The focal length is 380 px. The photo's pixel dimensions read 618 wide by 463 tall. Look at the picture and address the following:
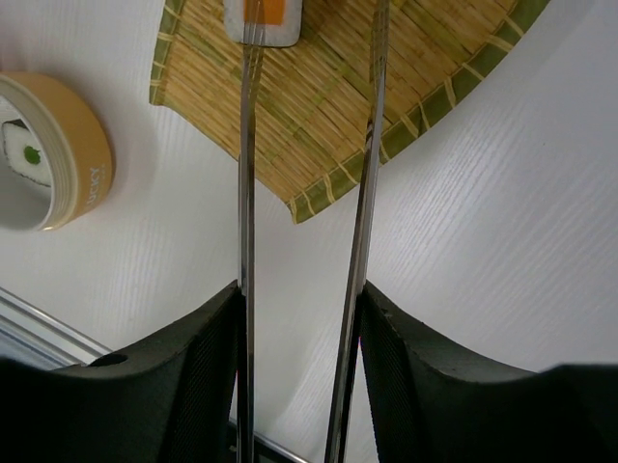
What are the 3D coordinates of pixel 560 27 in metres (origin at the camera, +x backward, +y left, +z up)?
(-0.191, -0.128, 0.106)

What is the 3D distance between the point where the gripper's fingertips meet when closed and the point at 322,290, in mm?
152

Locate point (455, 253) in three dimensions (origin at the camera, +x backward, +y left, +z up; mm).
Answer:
(-256, -99, -12)

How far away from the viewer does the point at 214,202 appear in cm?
29.1

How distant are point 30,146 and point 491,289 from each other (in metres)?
0.343

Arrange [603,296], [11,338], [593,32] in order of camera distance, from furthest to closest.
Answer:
[11,338] > [603,296] > [593,32]

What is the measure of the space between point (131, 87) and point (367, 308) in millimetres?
247

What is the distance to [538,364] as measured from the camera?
0.273 m

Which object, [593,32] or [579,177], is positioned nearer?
[593,32]

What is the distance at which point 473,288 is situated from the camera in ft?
0.862

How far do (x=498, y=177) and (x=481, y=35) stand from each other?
85mm

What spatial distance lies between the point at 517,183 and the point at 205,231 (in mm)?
225

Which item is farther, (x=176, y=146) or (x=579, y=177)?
(x=176, y=146)

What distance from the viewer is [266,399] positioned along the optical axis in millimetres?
370

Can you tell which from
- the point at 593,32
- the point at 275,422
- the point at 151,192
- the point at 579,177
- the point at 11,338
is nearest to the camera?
the point at 593,32

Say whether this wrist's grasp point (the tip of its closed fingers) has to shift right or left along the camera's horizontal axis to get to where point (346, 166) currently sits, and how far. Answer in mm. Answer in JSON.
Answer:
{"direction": "right", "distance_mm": 25}

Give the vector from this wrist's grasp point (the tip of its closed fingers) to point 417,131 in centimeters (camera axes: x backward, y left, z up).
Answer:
(-4.8, -6.0, 7.4)

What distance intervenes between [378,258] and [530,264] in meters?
0.099

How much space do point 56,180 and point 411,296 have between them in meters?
0.262

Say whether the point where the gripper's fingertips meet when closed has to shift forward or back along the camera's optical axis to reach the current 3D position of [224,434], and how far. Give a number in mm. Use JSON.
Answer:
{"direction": "back", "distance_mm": 41}

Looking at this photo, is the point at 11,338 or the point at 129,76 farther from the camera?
the point at 11,338

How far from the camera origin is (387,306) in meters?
0.111

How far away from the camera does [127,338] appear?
15.32 inches

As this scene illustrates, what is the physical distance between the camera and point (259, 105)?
230mm

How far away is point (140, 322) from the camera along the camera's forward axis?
1.226ft

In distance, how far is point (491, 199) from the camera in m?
0.235

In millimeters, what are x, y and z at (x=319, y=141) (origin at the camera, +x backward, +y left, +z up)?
(-227, -6, 56)
